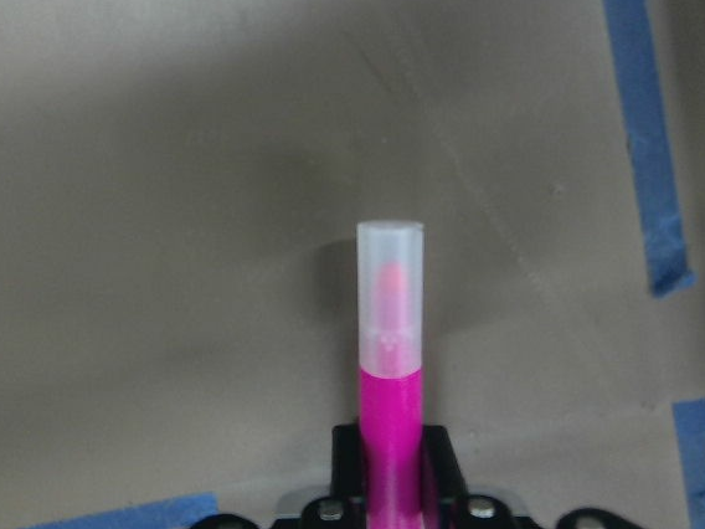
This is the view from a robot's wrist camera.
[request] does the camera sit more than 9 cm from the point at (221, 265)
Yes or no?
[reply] Yes
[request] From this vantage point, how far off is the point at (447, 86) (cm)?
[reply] 14.5 cm
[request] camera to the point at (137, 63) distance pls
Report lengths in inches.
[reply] 5.8 in
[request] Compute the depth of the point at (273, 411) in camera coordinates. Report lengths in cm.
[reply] 16.5 cm
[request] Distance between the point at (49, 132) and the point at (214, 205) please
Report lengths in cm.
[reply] 4.8 cm
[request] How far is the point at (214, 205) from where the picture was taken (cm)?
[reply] 15.4 cm
